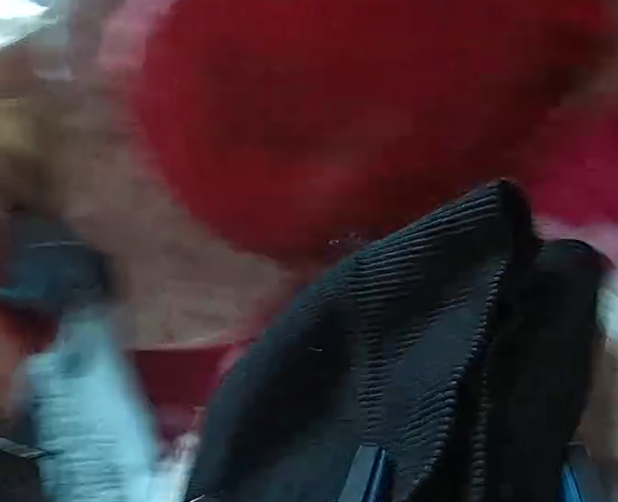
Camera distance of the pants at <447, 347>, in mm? 131 mm
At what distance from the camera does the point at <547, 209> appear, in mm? 221 mm
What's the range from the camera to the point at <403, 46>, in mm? 307 mm
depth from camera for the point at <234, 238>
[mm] 505 mm
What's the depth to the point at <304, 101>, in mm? 358 mm
